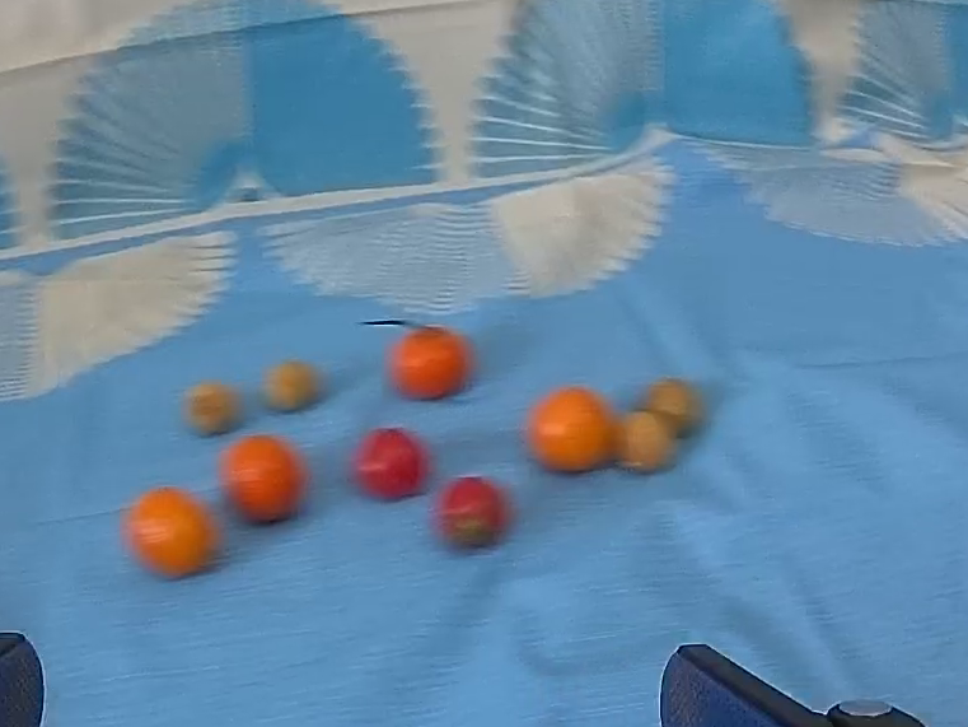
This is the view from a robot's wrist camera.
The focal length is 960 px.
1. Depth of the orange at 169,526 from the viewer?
It's roughly 0.387 meters from the lens.
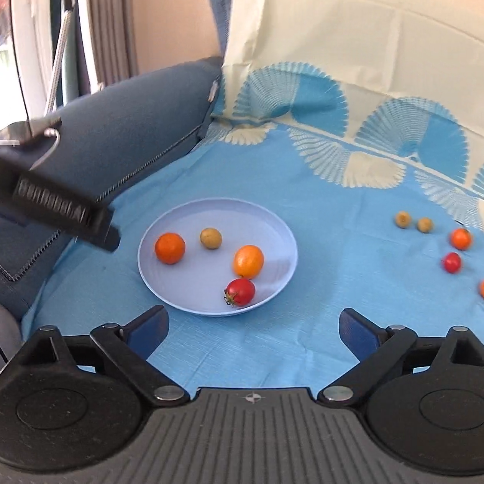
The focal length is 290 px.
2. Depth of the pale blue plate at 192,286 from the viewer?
It's roughly 0.322 meters from the lens.
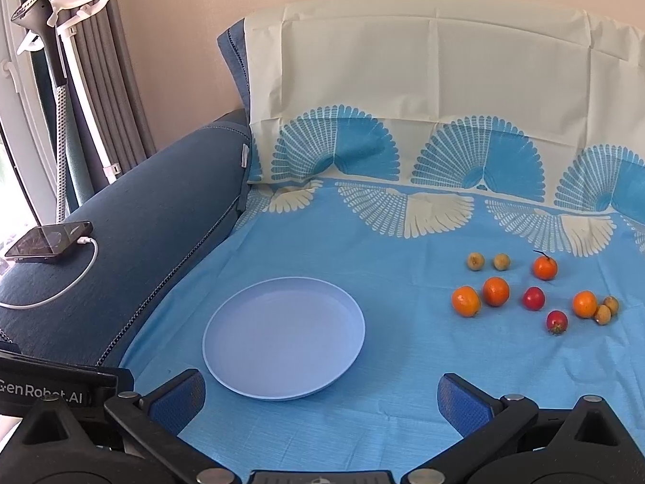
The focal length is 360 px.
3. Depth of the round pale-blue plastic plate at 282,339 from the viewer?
It's roughly 0.428 meters from the lens.
